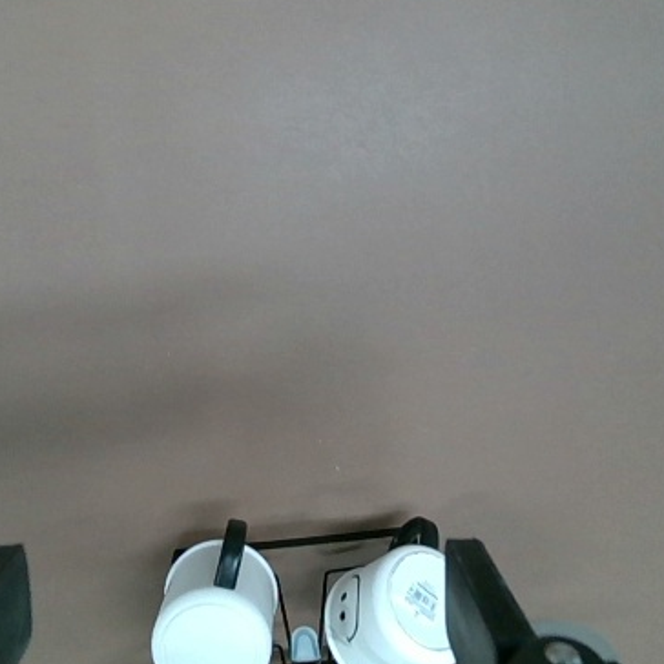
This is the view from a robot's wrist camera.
Q1. From the hand camera, give the cup at pixel (214,626)'s vertical offset from the gripper centerline. No need to be exact.
A1. down 211 mm

Q2. Along the approach direction, how far must the gripper still advance to reach the cup at pixel (214,626)? No need to be exact.
A2. 310 mm

Q3. For the cup at pixel (214,626), what's the left/right correction for the gripper? No need to be exact.
A3. left 37 mm

